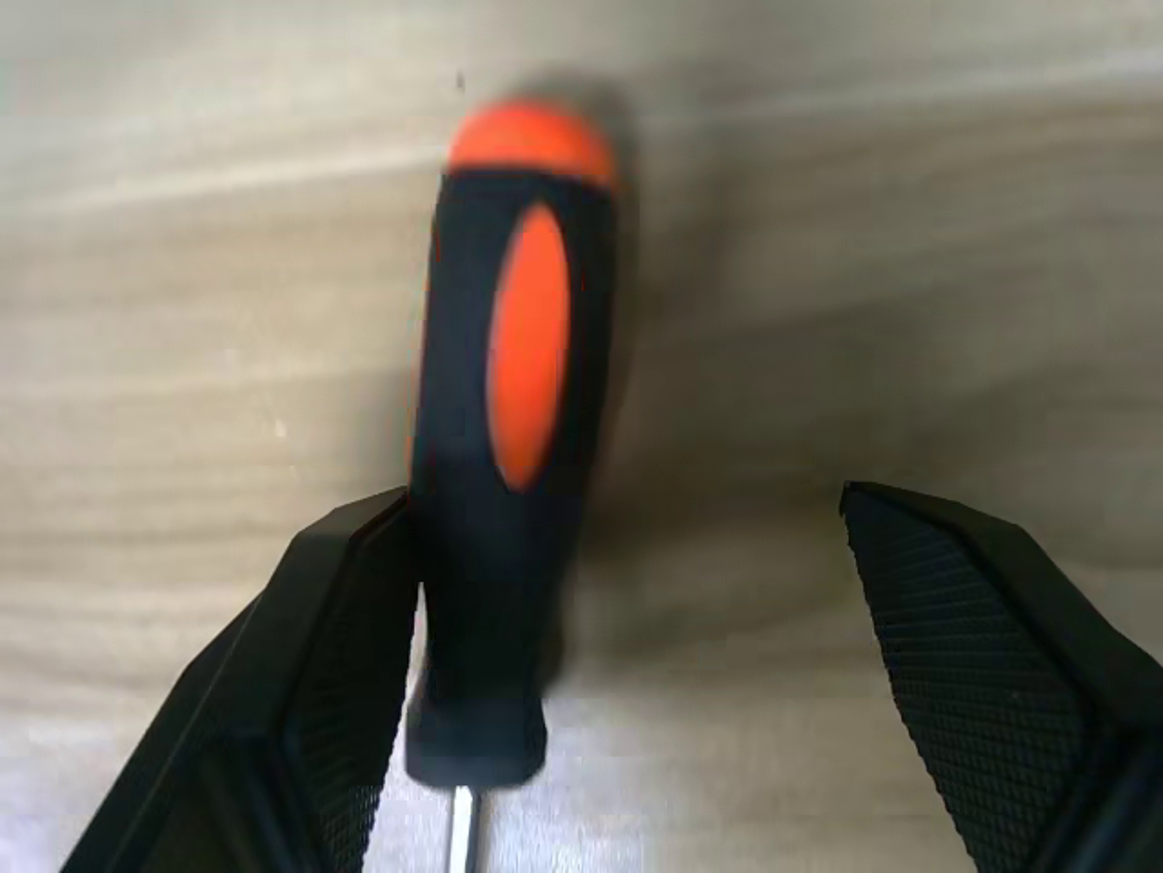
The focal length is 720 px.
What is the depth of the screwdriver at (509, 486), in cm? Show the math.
Physical size ≈ 2.3 cm
Endpoints: (412, 479), (584, 493)
Apparent size = sqrt((584 - 412)^2 + (493 - 479)^2) = 173 px
Distance from the camera = focal length * physical size / apparent size = 720 * 2.3 / 173 = 9.6 cm
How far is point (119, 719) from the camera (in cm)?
12.2
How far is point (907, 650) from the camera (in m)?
0.087
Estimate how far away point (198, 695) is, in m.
0.062
